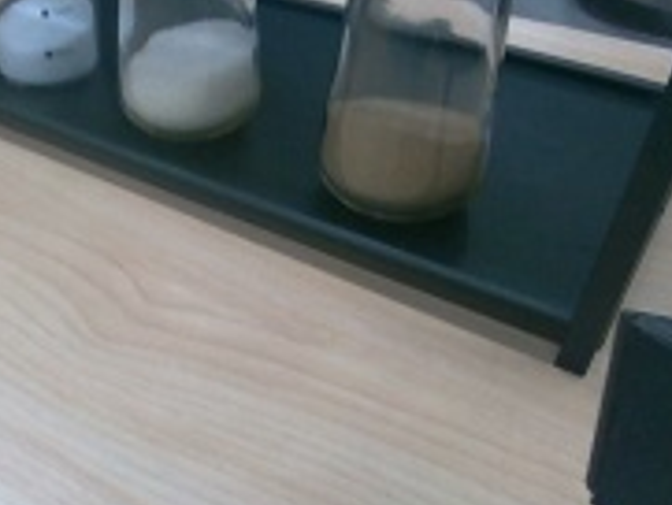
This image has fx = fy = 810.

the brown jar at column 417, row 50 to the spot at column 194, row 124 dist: 11.6 cm
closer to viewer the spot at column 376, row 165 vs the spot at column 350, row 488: the spot at column 350, row 488
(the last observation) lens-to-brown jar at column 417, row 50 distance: 29.2 cm
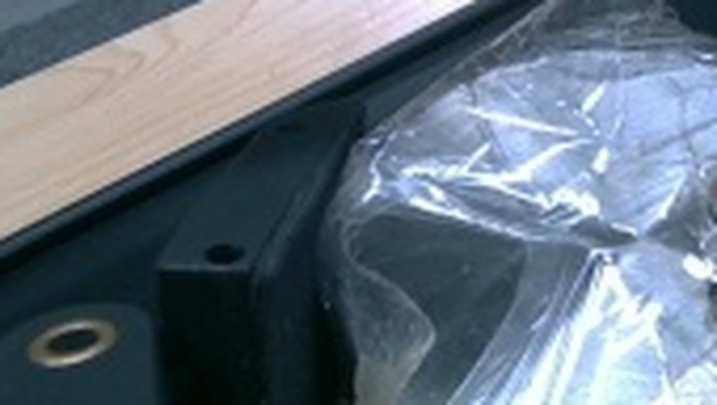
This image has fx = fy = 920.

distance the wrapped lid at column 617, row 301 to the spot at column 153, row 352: 3.4 cm
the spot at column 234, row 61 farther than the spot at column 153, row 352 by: 27.3 cm
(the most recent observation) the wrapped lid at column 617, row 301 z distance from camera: 7.0 cm
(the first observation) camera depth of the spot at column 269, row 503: 22.4 cm
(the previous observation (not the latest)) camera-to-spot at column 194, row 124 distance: 36.4 cm
